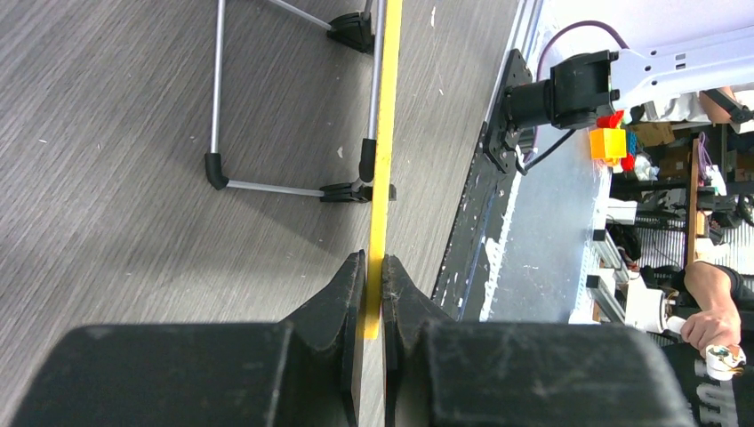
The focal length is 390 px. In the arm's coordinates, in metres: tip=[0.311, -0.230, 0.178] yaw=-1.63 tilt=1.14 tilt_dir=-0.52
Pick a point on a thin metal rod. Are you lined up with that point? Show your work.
Thin metal rod: at (236, 184)
Spot straight below the gripper: (209, 254)
Offset right in the image ≈ 0.017 m
Offset up in the image ≈ 0.051 m
Image right, in the arm's axes = (cos(yaw), sin(yaw)) = (cos(-1.63), sin(-1.63)) = (-0.059, -0.998)
Image up, in the arm's axes = (-sin(yaw), cos(yaw)) = (0.998, -0.059)
Move = offset right × image right + offset up × image up = 0.017 × (-0.059, -0.998) + 0.051 × (0.998, -0.059) = (0.050, -0.020) m
New position = tip + move = (0.311, -0.230) + (0.050, -0.020) = (0.361, -0.250) m
Distance to move = √(0.050² + (-0.020)²) = 0.054 m
Lined up (within 0.02 m)? 0.054 ≥ 0.02, so no
